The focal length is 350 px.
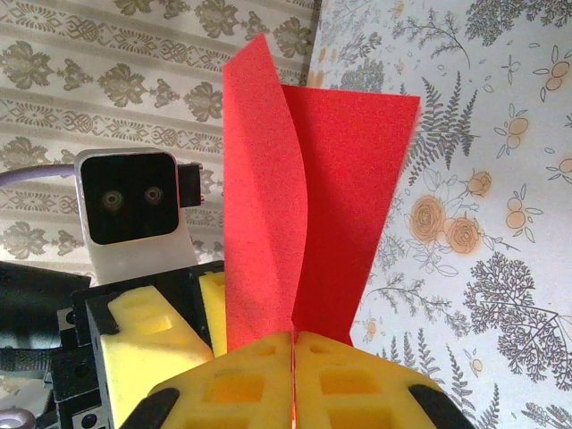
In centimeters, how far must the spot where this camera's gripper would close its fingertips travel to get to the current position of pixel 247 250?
3.3

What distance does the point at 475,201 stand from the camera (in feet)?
0.830

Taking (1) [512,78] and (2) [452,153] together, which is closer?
(1) [512,78]

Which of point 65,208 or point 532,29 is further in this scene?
point 65,208

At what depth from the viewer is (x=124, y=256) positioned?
6.47 inches

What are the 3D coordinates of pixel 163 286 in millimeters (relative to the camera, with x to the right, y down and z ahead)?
(-59, 34, 162)

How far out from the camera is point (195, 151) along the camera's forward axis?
2.101 ft

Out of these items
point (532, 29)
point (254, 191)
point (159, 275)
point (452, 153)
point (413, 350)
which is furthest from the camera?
point (413, 350)

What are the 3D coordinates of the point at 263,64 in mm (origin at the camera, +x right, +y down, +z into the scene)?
(-8, -45, 104)

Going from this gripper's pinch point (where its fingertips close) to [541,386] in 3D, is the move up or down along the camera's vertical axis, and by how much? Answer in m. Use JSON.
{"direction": "down", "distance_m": 0.063}

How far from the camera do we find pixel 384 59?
37.8 centimetres

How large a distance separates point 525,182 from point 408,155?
120 millimetres

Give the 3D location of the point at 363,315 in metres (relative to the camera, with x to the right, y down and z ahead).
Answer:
(0.080, 0.108, 0.372)

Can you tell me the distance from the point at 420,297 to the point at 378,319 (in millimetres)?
65

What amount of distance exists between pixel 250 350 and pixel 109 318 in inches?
2.66

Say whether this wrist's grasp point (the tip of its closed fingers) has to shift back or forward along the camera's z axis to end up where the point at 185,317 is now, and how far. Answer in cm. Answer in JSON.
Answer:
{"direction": "forward", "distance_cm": 7.3}

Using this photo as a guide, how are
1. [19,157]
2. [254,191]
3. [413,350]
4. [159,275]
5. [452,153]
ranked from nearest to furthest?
[254,191]
[159,275]
[452,153]
[413,350]
[19,157]

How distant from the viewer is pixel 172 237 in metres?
0.178

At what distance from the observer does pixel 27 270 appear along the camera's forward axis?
8.33 inches

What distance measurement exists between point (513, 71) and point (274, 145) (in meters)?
0.217

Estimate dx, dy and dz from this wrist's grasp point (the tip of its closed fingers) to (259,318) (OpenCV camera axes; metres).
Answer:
(-0.010, -0.003, 0.014)

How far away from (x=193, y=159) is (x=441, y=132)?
46.6cm

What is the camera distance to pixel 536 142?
0.702 ft

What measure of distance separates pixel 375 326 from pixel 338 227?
28.4 cm

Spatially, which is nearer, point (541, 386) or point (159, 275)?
point (159, 275)

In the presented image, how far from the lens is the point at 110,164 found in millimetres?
154

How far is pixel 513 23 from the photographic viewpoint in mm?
236
